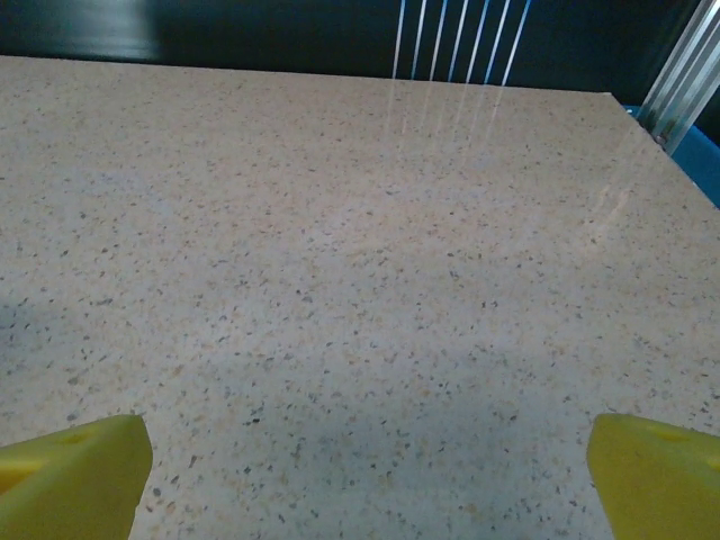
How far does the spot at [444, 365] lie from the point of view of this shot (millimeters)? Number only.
211
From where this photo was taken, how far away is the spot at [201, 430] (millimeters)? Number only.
180
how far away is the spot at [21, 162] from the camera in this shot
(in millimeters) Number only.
291
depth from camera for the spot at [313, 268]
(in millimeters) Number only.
247
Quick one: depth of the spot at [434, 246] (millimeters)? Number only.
268
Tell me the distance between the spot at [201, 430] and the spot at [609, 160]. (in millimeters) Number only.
358
